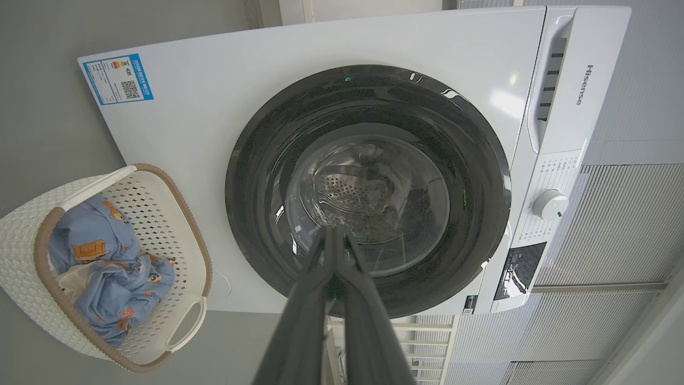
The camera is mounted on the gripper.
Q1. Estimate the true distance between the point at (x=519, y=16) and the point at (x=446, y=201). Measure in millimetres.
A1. Approximately 275 mm

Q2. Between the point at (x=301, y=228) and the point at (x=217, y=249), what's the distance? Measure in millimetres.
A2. Approximately 186 mm

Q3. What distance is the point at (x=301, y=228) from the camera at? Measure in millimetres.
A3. Approximately 516 mm

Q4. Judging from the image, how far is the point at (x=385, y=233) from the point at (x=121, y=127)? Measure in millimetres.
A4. Approximately 501 mm

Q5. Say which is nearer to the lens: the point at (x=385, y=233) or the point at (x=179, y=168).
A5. The point at (x=179, y=168)

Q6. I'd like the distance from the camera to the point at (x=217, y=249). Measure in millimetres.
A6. Approximately 544 mm

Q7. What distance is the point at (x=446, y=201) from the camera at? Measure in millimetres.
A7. Approximately 450 mm

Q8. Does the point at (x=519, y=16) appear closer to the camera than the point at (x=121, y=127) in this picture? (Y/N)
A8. Y

